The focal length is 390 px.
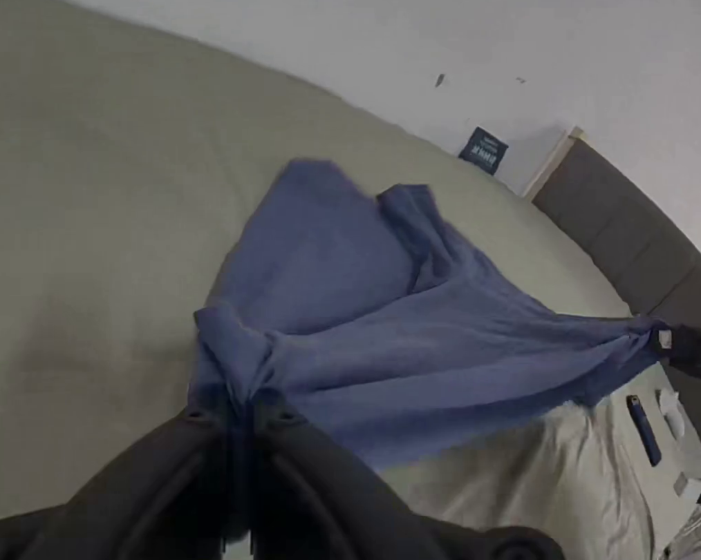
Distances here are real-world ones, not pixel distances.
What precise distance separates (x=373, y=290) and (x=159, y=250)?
18.7cm

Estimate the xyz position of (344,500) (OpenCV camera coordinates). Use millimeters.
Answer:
(1, 43, 70)

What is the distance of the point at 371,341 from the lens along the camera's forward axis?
28.8cm

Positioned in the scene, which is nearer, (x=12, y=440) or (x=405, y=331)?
(x=12, y=440)

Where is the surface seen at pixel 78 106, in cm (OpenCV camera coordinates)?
(-27.3, -17.8, 30.7)

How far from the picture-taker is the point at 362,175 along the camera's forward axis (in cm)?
59.0

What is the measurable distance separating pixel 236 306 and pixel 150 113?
284mm

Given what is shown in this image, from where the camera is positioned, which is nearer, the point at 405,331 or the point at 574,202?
the point at 405,331

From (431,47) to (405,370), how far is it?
104.4cm

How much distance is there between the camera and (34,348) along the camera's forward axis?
157 mm

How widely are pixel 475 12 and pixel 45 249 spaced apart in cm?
122.2

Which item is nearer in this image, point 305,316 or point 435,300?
point 305,316

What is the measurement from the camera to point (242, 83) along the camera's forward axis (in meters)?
0.656

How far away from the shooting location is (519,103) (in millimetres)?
1217

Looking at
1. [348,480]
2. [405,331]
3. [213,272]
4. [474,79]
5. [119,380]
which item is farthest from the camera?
[474,79]

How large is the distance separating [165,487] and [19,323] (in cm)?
16.8

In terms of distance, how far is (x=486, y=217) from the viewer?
83.4 cm

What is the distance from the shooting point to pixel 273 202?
368mm

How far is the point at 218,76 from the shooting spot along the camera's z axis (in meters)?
0.615

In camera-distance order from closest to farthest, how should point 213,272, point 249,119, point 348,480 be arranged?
1. point 348,480
2. point 213,272
3. point 249,119

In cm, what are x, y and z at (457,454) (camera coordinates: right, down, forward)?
(9.0, 13.7, 29.3)

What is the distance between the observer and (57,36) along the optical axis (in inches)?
15.90

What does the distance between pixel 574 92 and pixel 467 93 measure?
19.60 inches
